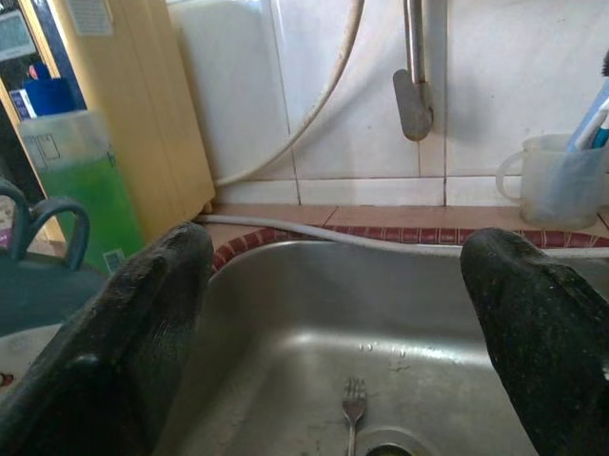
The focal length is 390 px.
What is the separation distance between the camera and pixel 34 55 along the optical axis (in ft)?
1.138

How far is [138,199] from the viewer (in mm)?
382

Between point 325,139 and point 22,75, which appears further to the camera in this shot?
point 325,139

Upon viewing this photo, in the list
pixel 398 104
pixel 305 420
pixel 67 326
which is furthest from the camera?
pixel 305 420

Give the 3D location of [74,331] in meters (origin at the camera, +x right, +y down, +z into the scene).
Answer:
(-0.035, 0.017, 0.058)

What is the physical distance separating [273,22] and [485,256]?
1.408ft

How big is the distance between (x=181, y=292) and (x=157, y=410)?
22 mm

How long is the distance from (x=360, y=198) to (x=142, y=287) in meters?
0.432

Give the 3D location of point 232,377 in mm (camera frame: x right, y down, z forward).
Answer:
(-77, 168, 417)

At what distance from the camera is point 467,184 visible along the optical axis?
43.2 cm

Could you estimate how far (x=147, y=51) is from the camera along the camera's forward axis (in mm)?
401

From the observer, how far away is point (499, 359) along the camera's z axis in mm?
83

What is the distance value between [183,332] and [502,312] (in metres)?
0.068

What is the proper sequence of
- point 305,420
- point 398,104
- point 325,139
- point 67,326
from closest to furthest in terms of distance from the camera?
point 67,326 → point 398,104 → point 305,420 → point 325,139

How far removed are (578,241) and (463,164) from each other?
0.135 metres

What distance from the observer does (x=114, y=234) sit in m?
0.321

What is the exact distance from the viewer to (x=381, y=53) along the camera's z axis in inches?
16.02

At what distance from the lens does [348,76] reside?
1.408ft

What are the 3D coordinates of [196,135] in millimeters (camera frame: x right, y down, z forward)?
(-135, -112, 486)

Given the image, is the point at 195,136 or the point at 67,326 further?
the point at 195,136

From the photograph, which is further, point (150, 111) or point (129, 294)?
point (150, 111)

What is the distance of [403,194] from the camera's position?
1.518 feet

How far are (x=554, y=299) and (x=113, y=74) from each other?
15.76 inches
